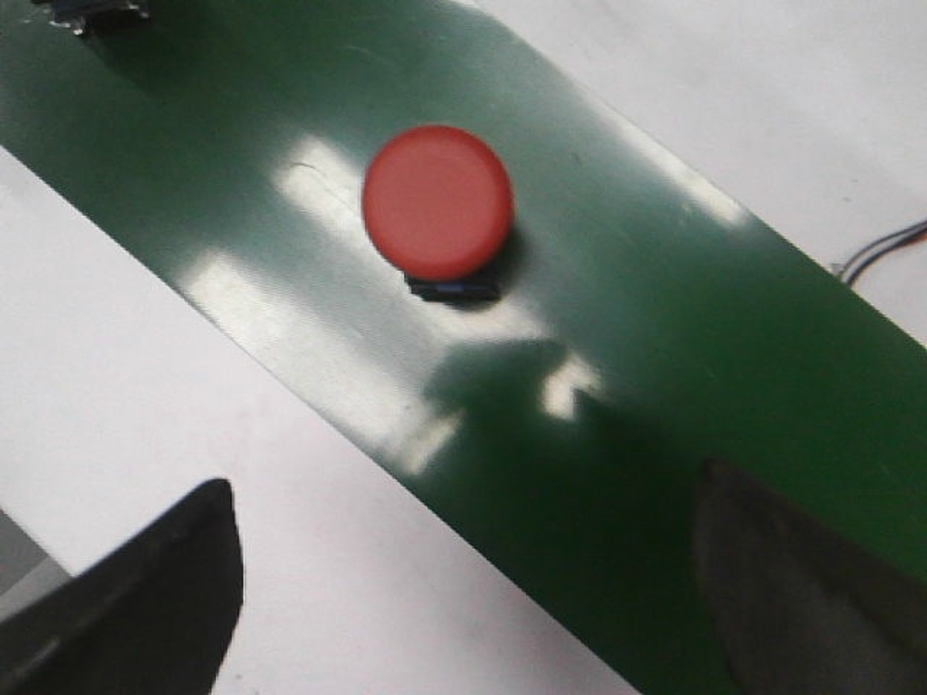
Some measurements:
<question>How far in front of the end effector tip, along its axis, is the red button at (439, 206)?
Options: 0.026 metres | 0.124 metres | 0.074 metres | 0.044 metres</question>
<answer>0.074 metres</answer>
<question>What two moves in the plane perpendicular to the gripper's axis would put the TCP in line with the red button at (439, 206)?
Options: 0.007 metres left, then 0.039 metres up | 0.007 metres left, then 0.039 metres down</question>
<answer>0.007 metres left, then 0.039 metres up</answer>
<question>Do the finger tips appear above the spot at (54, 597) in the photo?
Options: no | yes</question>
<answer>yes</answer>
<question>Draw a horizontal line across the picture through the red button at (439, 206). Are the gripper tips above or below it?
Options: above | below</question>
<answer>below</answer>
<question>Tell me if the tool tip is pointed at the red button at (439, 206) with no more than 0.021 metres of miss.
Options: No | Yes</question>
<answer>No</answer>
